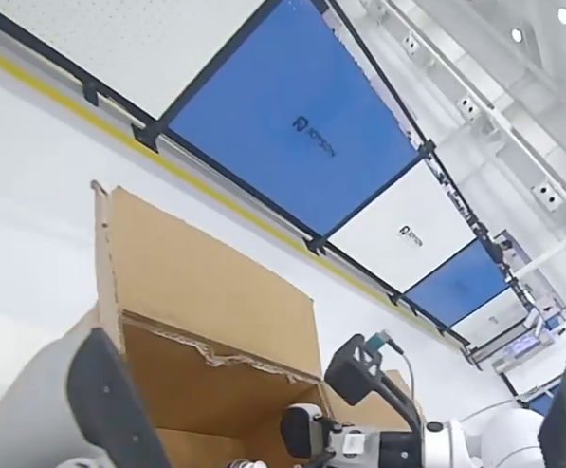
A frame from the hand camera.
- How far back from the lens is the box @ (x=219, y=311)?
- about 48 centimeters
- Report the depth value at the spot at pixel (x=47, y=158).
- about 185 centimeters
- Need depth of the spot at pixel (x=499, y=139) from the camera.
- about 631 centimeters
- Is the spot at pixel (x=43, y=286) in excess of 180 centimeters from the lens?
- no
